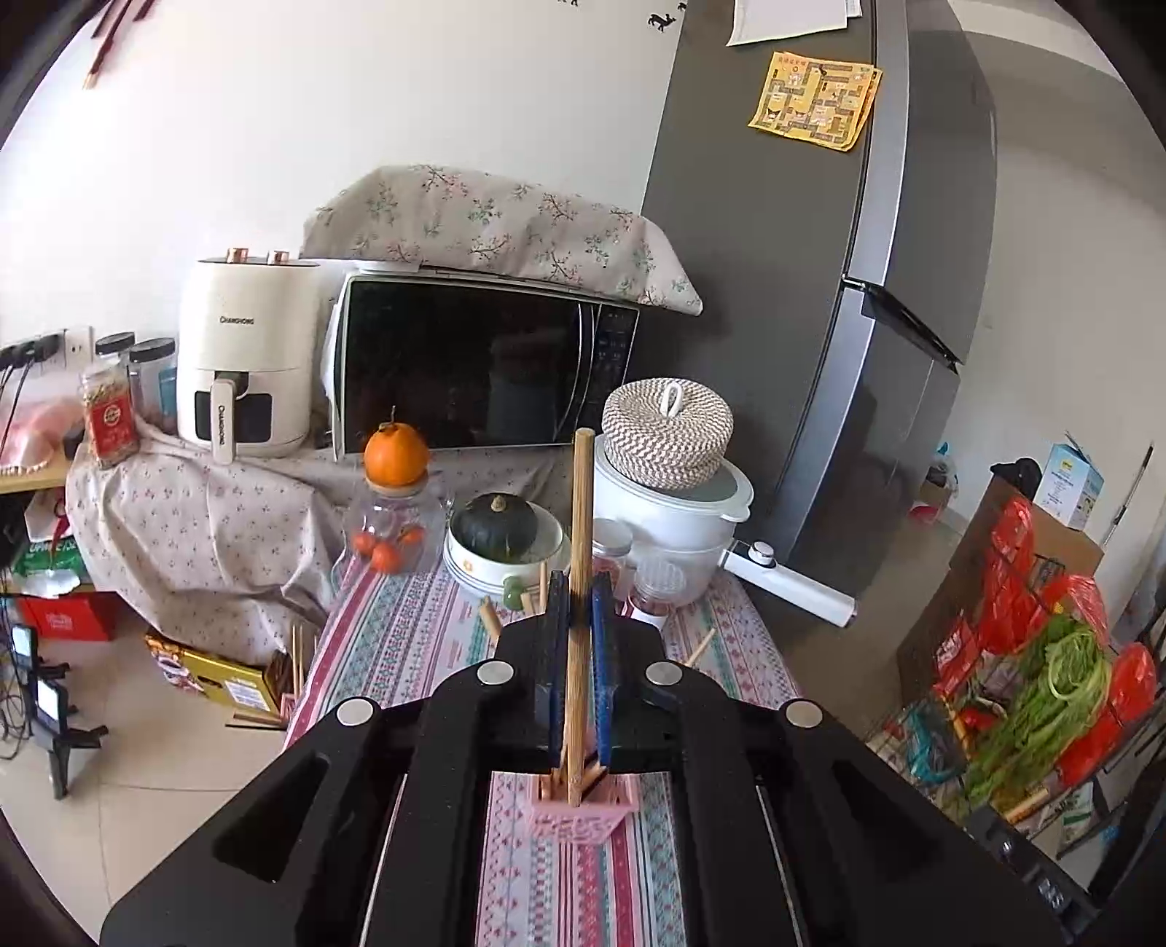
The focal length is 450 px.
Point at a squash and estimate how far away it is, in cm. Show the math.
Location: (495, 527)
Edge pixels: (458, 512), (535, 538)
Apparent size = √((535 − 458)² + (538 − 512)²) = 81 px
Real size ≈ 10.3 cm
Depth = focal length × real size ÷ apparent size = 450 × 10.3 ÷ 81 = 57.2 cm
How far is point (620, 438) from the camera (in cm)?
51.2
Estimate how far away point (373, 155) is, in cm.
62.9
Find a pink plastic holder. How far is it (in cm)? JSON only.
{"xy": [589, 823], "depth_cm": 27.0}
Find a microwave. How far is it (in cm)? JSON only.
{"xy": [475, 360], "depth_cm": 60.8}
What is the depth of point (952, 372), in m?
0.888
